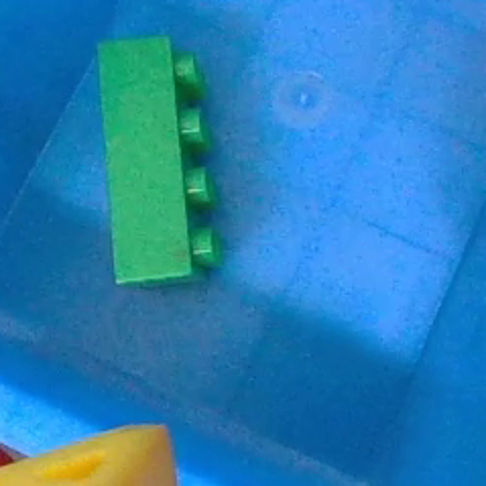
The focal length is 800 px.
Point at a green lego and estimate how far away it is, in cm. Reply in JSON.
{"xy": [151, 84], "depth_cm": 20.7}
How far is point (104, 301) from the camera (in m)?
0.226
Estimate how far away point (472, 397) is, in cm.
15.2
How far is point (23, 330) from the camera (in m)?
0.222
